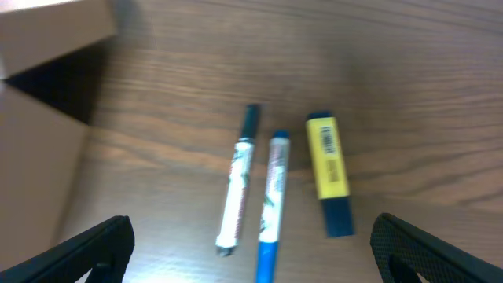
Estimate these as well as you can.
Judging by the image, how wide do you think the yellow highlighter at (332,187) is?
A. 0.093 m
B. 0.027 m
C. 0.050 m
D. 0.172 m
B.
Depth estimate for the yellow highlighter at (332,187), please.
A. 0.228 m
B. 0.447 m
A.
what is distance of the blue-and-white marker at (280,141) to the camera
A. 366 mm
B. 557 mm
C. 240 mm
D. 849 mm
C.
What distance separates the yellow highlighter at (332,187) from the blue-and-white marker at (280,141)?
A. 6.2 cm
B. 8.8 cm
A.
